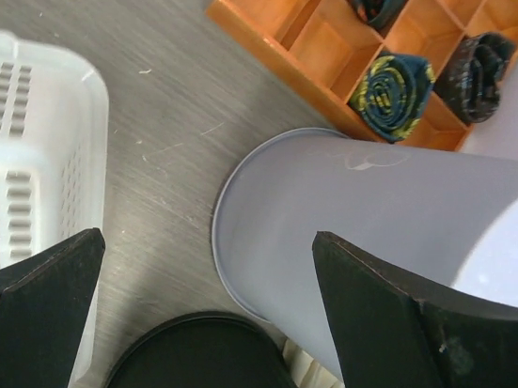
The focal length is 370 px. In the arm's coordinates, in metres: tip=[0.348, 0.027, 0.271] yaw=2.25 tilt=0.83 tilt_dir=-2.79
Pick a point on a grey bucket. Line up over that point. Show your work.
Grey bucket: pixel (433, 212)
Where the gripper would land: (130, 188)
Error right in the picture: about 0.136 m
Error up in the picture: about 0.002 m
Picture right, in the arm's axes = (cos(yaw), sin(yaw)) = (cos(2.25), sin(2.25)) = (-0.628, 0.778)
Picture up, in the arm's axes = (-sin(yaw), cos(yaw)) = (-0.778, -0.628)
Move = error right * picture right + error up * picture up = 0.136 * (-0.628, 0.778) + 0.002 * (-0.778, -0.628) = (-0.087, 0.105) m
Target = tip + move = (0.348, 0.027) + (-0.087, 0.105) = (0.261, 0.132) m
Length of the move = sqrt((-0.087)^2 + 0.105^2) = 0.136 m
Lined up already (within 0.02 m)? 0.136 >= 0.02, so no
